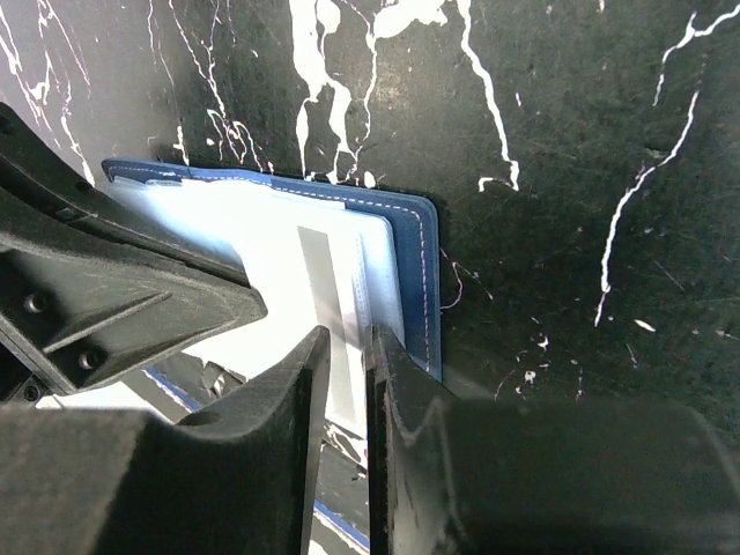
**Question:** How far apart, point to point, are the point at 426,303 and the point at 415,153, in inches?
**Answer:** Approx. 2 in.

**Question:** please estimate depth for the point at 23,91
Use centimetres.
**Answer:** Approx. 24 cm.

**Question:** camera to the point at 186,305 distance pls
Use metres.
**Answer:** Approx. 0.17 m.

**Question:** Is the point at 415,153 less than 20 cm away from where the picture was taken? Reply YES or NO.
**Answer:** YES.

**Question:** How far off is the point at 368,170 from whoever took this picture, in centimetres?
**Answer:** Approx. 13 cm.

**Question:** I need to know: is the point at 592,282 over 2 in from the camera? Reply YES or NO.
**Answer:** YES.

